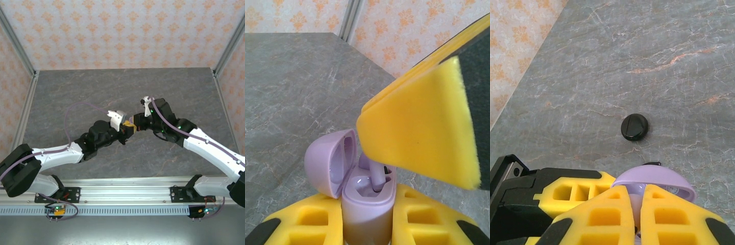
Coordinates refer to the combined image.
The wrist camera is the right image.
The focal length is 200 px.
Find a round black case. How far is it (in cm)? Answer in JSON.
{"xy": [634, 127], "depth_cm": 33.6}
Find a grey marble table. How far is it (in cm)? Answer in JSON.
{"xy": [717, 66], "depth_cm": 33.7}
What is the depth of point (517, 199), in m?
0.110
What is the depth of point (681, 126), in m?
0.323
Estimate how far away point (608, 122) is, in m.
0.389
